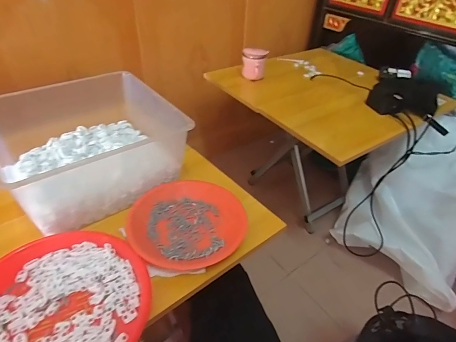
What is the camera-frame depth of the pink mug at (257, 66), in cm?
102.2
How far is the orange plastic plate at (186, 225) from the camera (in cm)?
53.2
